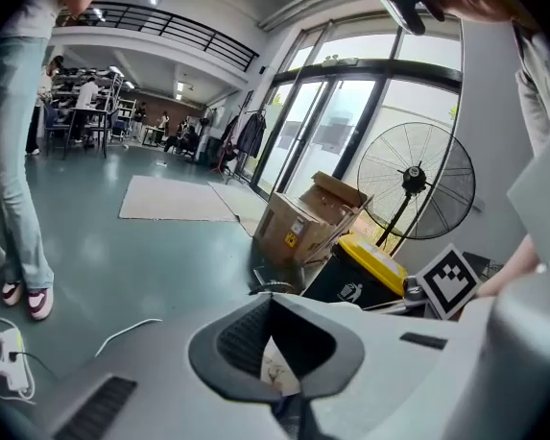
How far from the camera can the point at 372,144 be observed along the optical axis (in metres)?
0.925

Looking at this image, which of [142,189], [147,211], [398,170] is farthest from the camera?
[142,189]

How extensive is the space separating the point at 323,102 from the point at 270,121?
52.46 inches

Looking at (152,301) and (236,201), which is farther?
(236,201)

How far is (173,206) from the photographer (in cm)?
120.7

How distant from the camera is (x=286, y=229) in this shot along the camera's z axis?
3.451ft

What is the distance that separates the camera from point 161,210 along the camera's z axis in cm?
106.0

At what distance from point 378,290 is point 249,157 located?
3.618 meters

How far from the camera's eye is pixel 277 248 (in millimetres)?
1102

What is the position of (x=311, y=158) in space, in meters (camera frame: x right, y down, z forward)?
(0.542, -0.922, 2.049)

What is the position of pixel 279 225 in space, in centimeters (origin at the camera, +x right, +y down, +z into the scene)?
(3.7, 4.0, 111.1)

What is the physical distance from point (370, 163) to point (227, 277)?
1.286 metres

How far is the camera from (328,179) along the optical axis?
4.081 ft

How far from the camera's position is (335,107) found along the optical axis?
1.763 meters

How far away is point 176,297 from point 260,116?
2.814 m

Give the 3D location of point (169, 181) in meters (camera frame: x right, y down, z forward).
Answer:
(-1.392, -0.530, 1.644)

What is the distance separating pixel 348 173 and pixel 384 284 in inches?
59.57

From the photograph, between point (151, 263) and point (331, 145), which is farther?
point (331, 145)

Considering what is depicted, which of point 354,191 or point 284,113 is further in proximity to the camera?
point 284,113

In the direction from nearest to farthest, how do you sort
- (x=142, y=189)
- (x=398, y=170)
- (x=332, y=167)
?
(x=398, y=170), (x=142, y=189), (x=332, y=167)

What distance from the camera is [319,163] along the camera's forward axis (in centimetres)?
195.4

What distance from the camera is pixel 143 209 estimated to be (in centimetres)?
94.7

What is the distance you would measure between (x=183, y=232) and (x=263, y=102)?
11.767 ft
